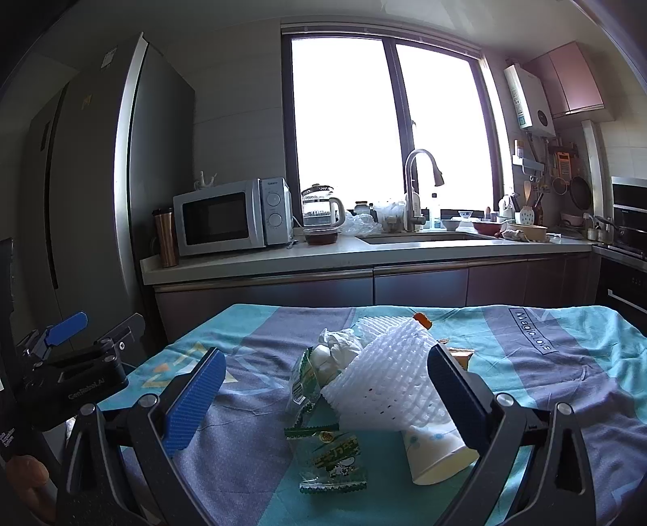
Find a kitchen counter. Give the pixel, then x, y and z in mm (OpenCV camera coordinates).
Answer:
(324, 253), at (-3, -77, 709)

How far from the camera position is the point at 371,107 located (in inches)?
46.88

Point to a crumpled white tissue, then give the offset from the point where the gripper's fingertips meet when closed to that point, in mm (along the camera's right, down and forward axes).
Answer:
(338, 344), offset (12, 29, 119)

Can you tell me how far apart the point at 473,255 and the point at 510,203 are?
96.5 cm

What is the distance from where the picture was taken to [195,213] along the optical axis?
2.723ft

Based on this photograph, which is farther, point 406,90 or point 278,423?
point 406,90

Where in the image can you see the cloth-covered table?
(566, 364)

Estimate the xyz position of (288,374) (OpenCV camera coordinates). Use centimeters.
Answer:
(-4.8, 12.5, 31.0)

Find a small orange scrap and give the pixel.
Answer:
(423,320)

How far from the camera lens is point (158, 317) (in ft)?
2.490

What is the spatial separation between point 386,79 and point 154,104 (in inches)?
51.28

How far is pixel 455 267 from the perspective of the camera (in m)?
0.728

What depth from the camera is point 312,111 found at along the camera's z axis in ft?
3.904

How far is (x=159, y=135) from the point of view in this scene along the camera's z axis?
0.719 meters

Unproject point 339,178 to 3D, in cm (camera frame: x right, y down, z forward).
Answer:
(7.9, -56.8, 130.5)

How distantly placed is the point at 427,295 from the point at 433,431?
63.9 centimetres

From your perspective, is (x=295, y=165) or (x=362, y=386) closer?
(x=362, y=386)

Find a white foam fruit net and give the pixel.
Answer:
(384, 380)

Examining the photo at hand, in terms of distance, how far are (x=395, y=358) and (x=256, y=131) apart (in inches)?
50.72

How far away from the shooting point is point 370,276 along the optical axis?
2.366 ft

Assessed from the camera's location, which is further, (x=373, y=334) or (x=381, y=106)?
(x=381, y=106)

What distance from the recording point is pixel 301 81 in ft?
3.699

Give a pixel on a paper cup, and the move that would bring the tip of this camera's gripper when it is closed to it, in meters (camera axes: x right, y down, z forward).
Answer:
(435, 457), offset (0.077, 0.090, 0.002)
